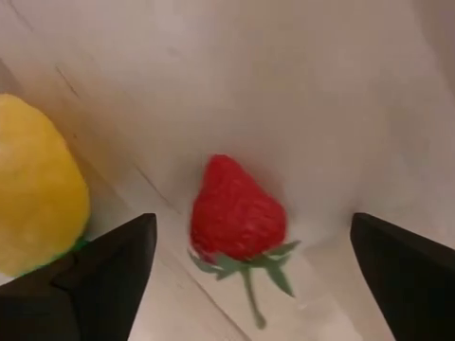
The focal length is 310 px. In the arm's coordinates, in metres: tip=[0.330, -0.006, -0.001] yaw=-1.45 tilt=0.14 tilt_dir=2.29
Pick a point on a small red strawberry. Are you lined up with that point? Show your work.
Small red strawberry: pixel (237, 217)
Spot straight below the gripper: (259, 225)
Gap right in the image ≈ -0.006 m
Gap up in the image ≈ 0.015 m
Image right, in the arm's axes = (cos(yaw), sin(yaw)) = (cos(-1.45), sin(-1.45)) = (0.121, -0.993)
Image up, in the arm's axes = (-sin(yaw), cos(yaw)) = (0.993, 0.121)
Move = gap right × image right + gap up × image up = -0.006 × (0.121, -0.993) + 0.015 × (0.993, 0.121) = (0.014, 0.008) m
New position = tip + move = (0.330, -0.006) + (0.014, 0.008) = (0.344, 0.002) m
Length of the move = √(0.014² + 0.008²) = 0.016 m
Lined up (within 0.02 m)? 0.016 < 0.02, so yes
